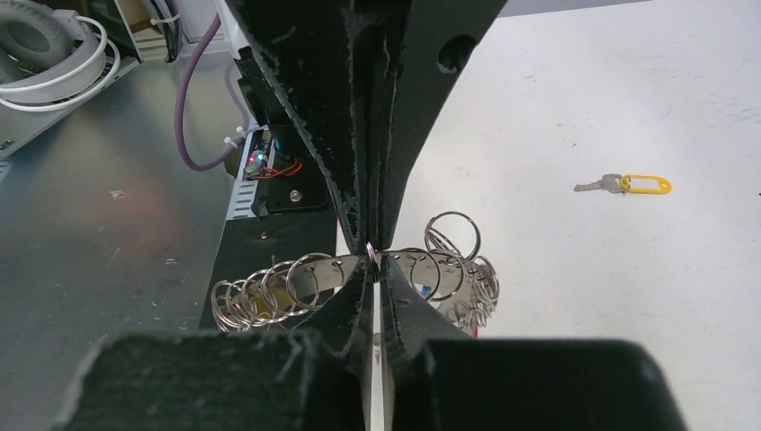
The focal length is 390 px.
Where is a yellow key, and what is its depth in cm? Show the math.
Position in the image: (648, 184)
Opposite edges: (621, 183), (670, 185)
Apparent span = √((670 − 621)² + (185 − 183)²) = 49 px
Physical span ≈ 5.0 cm
Depth = focal length × physical span / apparent span = 390 × 5.0 / 49 = 39.8 cm
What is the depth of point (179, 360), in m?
0.03
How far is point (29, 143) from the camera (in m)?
0.55
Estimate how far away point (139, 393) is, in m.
0.03
